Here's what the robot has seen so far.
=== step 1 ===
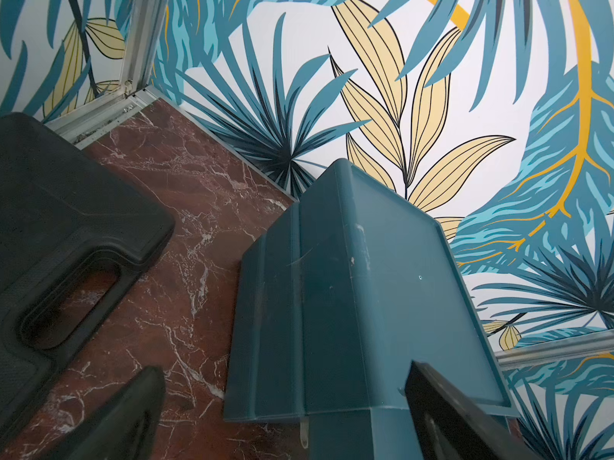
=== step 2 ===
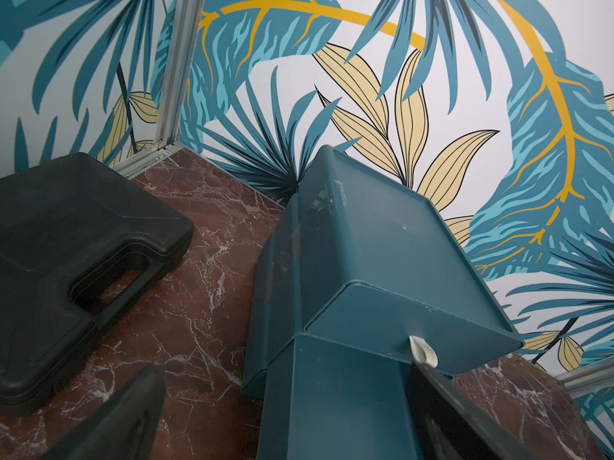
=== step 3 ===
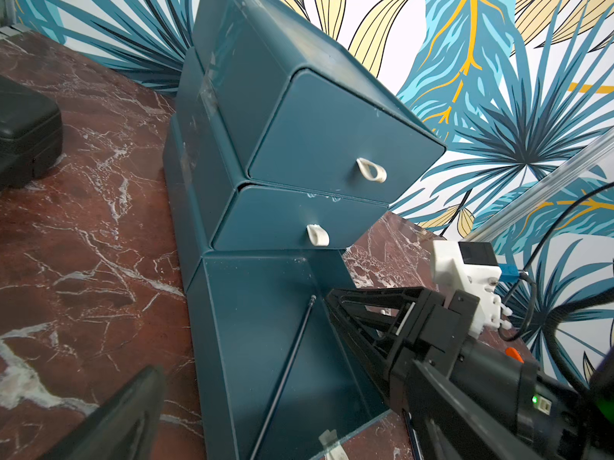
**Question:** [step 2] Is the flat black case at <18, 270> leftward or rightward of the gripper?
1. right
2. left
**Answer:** 2

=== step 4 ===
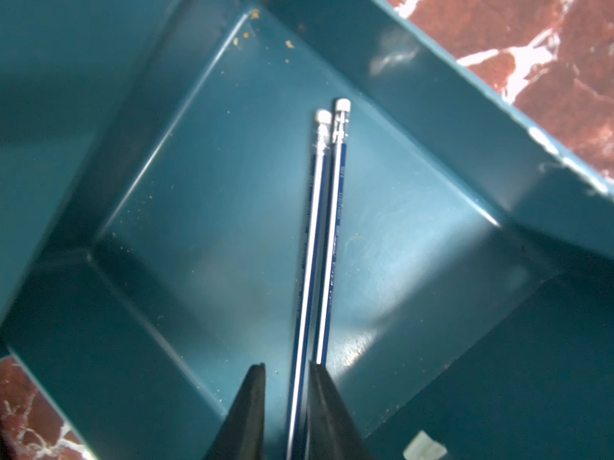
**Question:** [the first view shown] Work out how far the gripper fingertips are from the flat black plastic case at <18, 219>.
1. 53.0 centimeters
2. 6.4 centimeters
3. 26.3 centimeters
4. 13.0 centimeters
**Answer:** 3

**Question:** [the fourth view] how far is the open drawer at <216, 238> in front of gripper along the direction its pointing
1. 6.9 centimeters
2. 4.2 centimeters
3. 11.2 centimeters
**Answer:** 1

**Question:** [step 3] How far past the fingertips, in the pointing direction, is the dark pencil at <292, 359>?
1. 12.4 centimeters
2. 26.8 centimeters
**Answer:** 1

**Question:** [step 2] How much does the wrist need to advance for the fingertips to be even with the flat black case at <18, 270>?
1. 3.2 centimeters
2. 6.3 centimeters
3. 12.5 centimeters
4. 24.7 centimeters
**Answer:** 3

